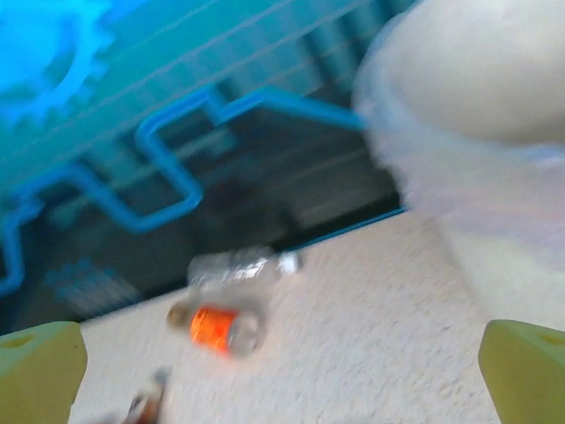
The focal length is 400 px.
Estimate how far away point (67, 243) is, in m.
0.627
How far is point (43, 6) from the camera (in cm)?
39.9
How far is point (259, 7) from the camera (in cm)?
40.8
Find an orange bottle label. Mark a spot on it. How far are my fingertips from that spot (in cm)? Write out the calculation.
Where the fingertips would meet: at (280, 340), depth ~ 9.3 cm
Orange bottle label: at (210, 325), depth ~ 53.2 cm
Ahead = object depth - fingertip depth = 53.2 - 9.3 = 43.9 cm
Right of the fingertips ~ -8.7 cm
Down from the fingertips ~ 14.3 cm
Distance = sqrt(ahead**2 + right**2 + down**2) = sqrt(43.9**2 + (-8.7)**2 + 14.3**2) = 47.0 cm
